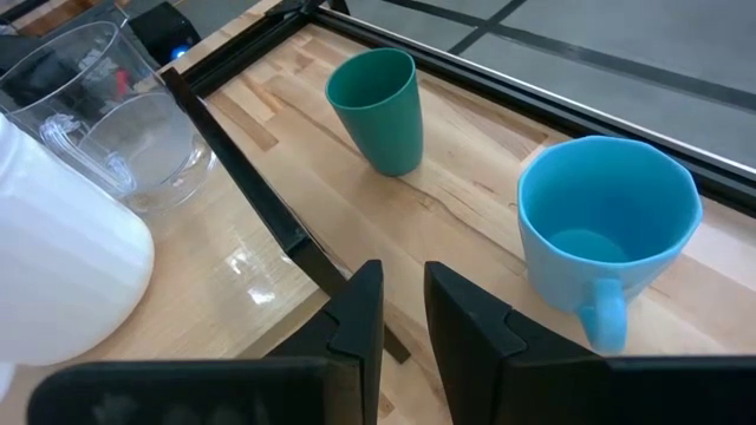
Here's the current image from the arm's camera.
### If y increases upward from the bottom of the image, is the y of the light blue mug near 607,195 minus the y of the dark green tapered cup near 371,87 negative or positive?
negative

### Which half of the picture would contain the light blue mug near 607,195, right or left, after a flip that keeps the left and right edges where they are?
right

